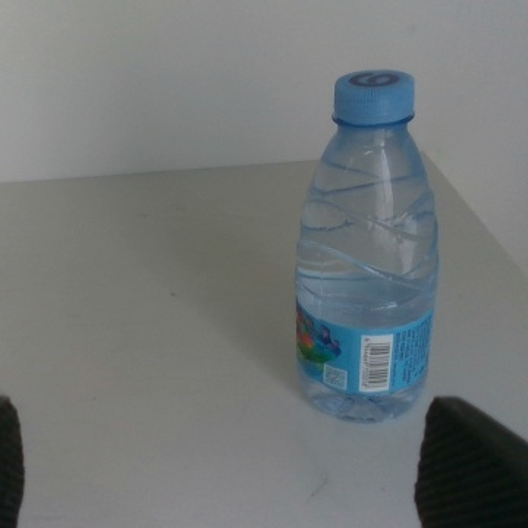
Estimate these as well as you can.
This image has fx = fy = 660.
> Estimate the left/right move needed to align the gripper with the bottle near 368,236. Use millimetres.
right by 72
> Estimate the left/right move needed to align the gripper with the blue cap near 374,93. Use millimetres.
right by 67
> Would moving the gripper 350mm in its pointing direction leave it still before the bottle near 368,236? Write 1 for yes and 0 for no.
0
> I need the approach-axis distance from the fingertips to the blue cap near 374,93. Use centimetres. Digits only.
16.9
